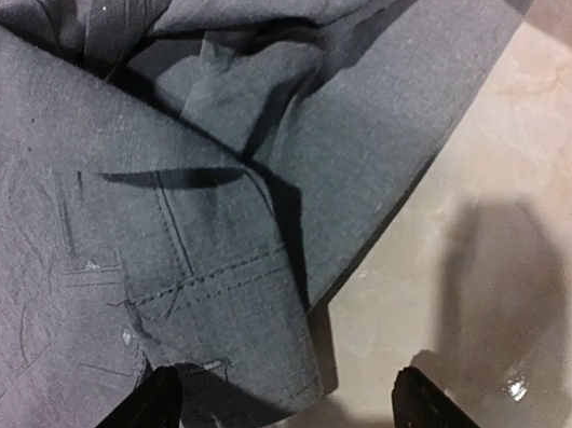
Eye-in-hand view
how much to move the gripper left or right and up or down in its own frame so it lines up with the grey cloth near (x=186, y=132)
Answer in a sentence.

Move 2.8 cm left and 6.2 cm up.

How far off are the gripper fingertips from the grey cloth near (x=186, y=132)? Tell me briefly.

roughly 7.7 cm

